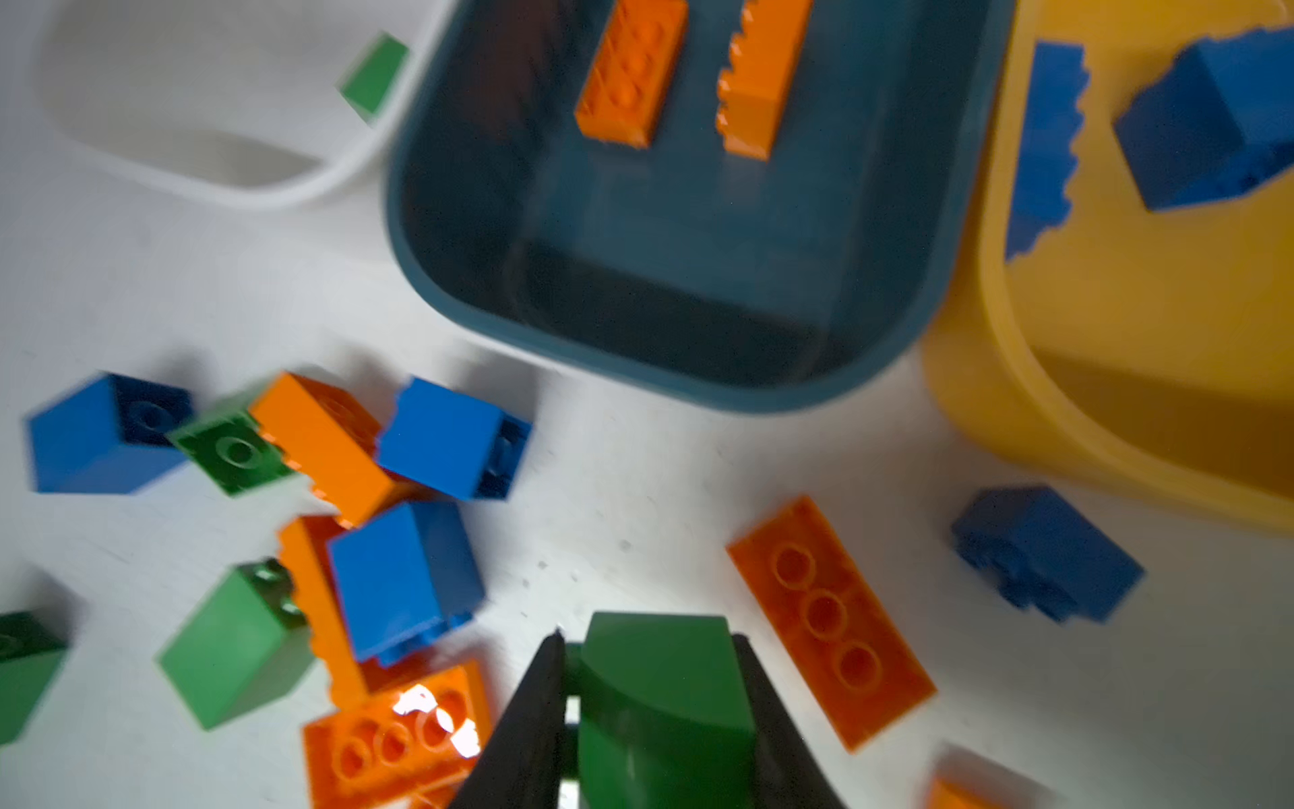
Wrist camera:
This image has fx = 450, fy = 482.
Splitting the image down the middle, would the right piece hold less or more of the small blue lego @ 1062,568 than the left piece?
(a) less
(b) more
b
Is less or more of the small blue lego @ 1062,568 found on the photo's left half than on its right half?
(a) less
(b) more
a
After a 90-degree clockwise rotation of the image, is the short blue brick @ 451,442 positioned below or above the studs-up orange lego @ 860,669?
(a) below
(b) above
b
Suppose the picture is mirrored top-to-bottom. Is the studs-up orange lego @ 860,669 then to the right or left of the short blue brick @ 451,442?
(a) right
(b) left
a
